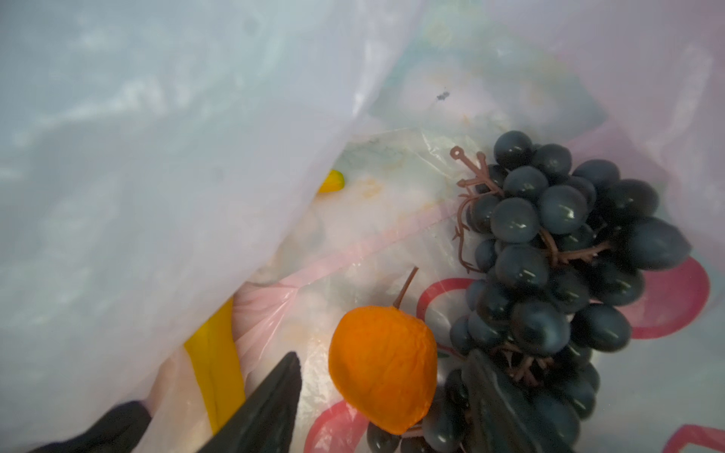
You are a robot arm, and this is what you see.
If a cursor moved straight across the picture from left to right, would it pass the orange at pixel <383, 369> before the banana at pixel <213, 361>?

No

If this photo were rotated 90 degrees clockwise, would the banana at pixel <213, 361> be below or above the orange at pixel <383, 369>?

Above

